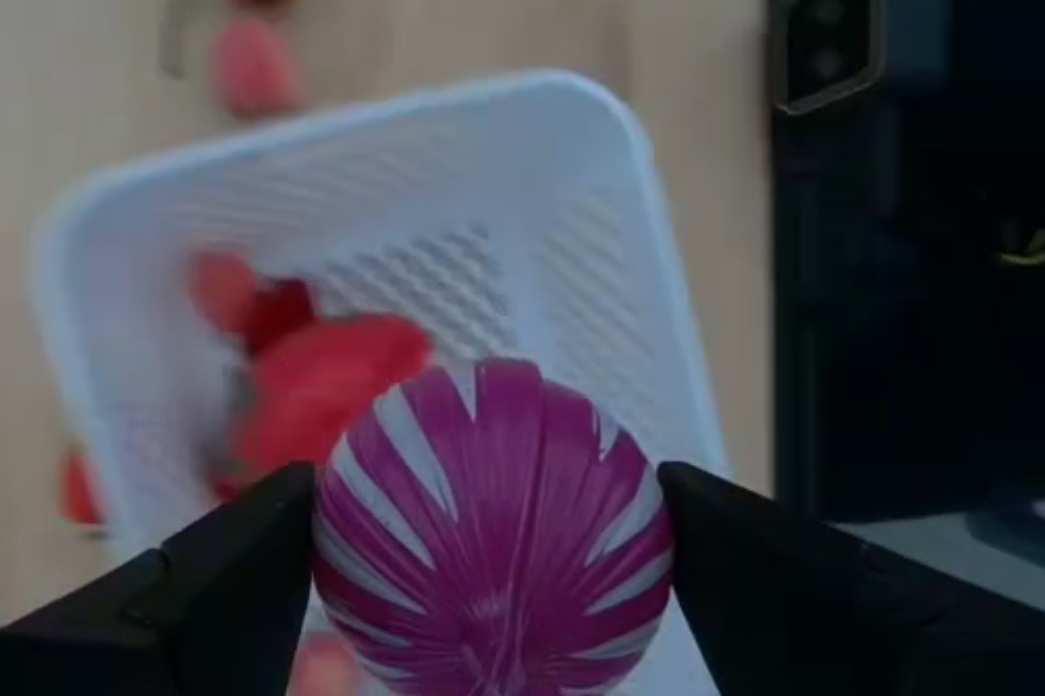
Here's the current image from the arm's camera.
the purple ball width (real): 5.2 cm
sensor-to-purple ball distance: 8.6 cm
